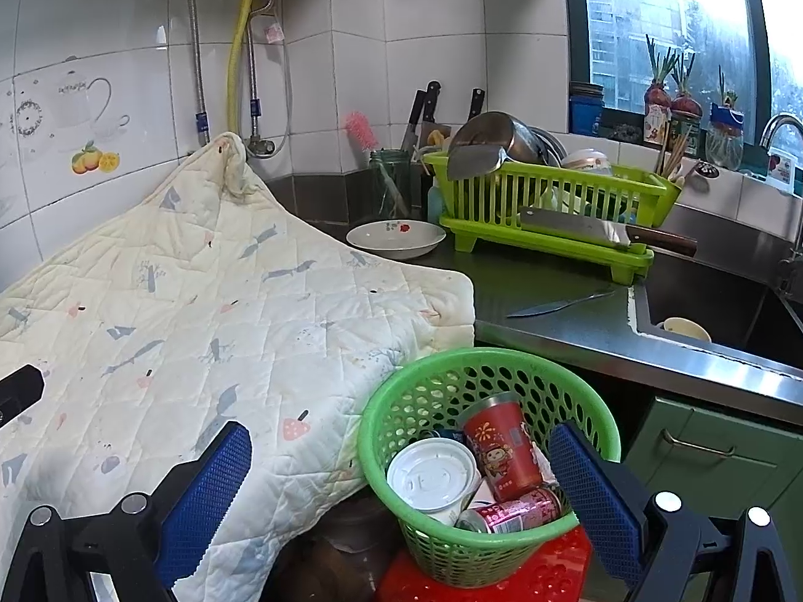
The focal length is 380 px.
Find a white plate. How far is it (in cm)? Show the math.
Position in the image: (375, 234)
Endpoints: (347, 240), (442, 240)
Size in pixels = 442 - 347 = 95 px
Actual size: about 17.5 cm
Distance = focal length * actual size / size in pixels = 380 * 17.5 / 95 = 70.0 cm
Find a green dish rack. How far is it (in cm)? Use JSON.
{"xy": [485, 204], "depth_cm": 61.7}
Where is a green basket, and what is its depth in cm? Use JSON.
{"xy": [427, 393], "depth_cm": 46.7}
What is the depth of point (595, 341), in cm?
42.7
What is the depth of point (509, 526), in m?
0.327
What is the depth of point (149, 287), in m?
0.521
